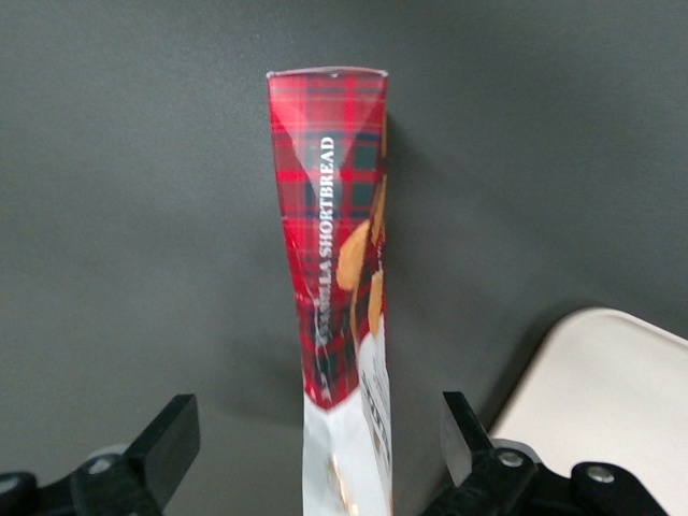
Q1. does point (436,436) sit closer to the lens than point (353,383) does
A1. no

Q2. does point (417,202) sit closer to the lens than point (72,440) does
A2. yes

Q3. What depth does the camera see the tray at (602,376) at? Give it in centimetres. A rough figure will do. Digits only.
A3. 27

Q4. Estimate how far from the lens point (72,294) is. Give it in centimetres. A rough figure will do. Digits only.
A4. 27

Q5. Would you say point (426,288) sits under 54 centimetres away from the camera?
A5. yes

